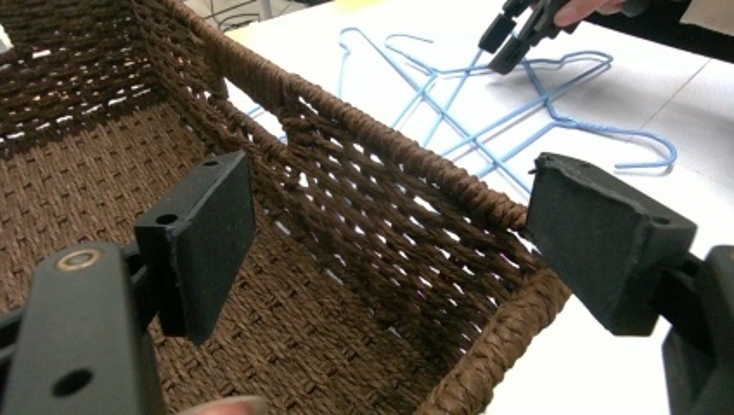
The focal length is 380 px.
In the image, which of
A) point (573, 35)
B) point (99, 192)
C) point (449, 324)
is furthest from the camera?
point (573, 35)

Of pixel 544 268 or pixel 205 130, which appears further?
pixel 205 130

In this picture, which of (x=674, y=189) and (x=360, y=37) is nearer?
(x=674, y=189)

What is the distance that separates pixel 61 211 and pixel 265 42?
0.995ft

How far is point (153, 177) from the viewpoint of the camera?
0.287m

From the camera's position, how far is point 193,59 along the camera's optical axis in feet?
0.841

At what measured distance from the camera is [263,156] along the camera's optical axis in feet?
0.768

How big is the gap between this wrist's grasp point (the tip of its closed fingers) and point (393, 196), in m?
0.051

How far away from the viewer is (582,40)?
0.490m

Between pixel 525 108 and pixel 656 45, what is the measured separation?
10.46 inches

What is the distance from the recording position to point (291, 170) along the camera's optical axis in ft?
0.713

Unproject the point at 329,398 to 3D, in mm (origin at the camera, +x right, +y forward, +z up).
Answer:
(-18, 184, -94)

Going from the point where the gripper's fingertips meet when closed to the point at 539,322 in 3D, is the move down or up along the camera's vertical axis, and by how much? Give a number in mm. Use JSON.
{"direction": "down", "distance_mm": 33}

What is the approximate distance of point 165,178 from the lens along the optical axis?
0.286 metres

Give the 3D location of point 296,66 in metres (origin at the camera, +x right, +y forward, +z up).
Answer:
(-0.079, 0.422, 0.159)

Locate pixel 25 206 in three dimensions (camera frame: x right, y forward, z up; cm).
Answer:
(-24.1, 26.2, 0.1)

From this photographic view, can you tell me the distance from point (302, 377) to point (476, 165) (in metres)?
0.215

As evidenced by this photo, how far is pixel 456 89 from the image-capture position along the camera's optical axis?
396 millimetres

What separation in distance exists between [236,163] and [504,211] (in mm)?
81

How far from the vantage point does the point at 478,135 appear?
13.45 inches

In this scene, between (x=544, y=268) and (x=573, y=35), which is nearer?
(x=544, y=268)

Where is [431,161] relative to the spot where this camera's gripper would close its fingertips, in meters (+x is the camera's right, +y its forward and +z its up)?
(0.019, 0.028, 0.012)

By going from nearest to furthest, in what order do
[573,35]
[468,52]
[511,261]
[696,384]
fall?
[696,384] < [511,261] < [468,52] < [573,35]

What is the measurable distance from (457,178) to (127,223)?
23.3 centimetres

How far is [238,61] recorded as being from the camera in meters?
0.209

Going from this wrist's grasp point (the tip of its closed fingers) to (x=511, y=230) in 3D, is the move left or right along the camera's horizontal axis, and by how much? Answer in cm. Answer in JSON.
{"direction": "right", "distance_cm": 4.2}

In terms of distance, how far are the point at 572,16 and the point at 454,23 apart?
0.710 feet
